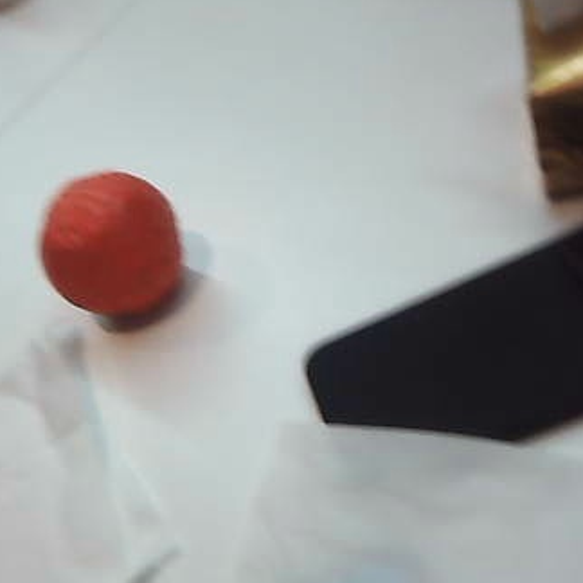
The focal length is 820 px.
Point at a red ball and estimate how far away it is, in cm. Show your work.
Location: (110, 247)
Edges: (111, 173), (111, 315)
Apparent size = 315 - 173 = 142 px
True size ≈ 7.1 cm
Depth = focal length * true size / apparent size = 820 * 7.1 / 142 = 41.0 cm
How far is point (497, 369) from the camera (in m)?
0.32
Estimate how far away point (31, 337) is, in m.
0.47
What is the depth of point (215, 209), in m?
0.47
